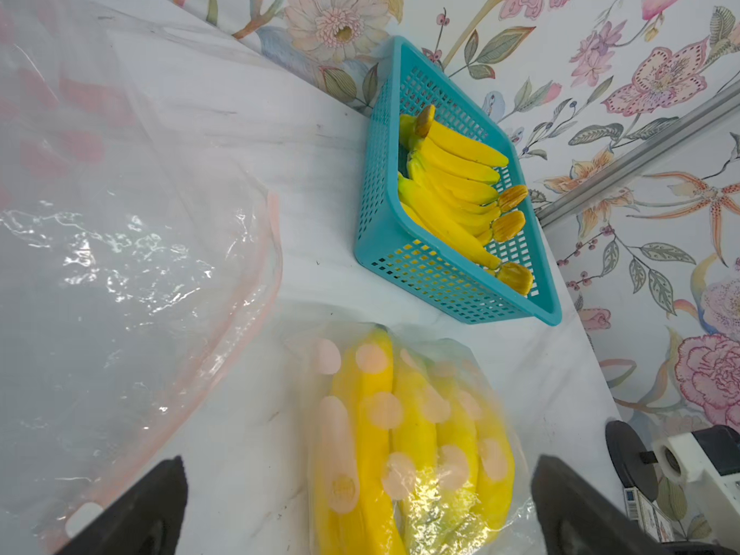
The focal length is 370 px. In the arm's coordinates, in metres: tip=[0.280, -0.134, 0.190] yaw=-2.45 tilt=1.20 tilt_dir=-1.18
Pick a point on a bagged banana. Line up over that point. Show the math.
Bagged banana: at (426, 527)
Where the gripper would land: (178, 522)
Gap right in the picture ≈ 0.116 m
Gap up in the picture ≈ -0.003 m
Picture right, in the arm's axes = (cos(yaw), sin(yaw)) = (cos(-2.45), sin(-2.45)) = (-0.770, -0.638)
Picture up, in the arm's axes = (-sin(yaw), cos(yaw)) = (0.638, -0.770)
Move = gap right × picture right + gap up × picture up = 0.116 × (-0.770, -0.638) + (-0.003) × (0.638, -0.770) = (-0.091, -0.072) m
Goal = tip + move = (0.280, -0.134) + (-0.091, -0.072) = (0.189, -0.206) m
Length of the move = √((-0.091)² + (-0.072)²) = 0.116 m
Lined up to begin with (within 0.02 m)? 0.116 ≥ 0.02, so no
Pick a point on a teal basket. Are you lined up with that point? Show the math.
Teal basket: at (397, 249)
Where the gripper would land: (178, 522)
Gap right in the picture ≈ 0.127 m
Gap up in the picture ≈ 0.209 m
Picture right, in the arm's axes = (cos(yaw), sin(yaw)) = (cos(-2.45), sin(-2.45)) = (-0.770, -0.638)
Picture up, in the arm's axes = (-sin(yaw), cos(yaw)) = (0.638, -0.770)
Move = gap right × picture right + gap up × picture up = 0.127 × (-0.770, -0.638) + 0.209 × (0.638, -0.770) = (0.036, -0.242) m
Goal = tip + move = (0.280, -0.134) + (0.036, -0.242) = (0.316, -0.376) m
Length of the move = √(0.036² + (-0.242)²) = 0.245 m
Lined up (within 0.02 m)? 0.245 ≥ 0.02, so no
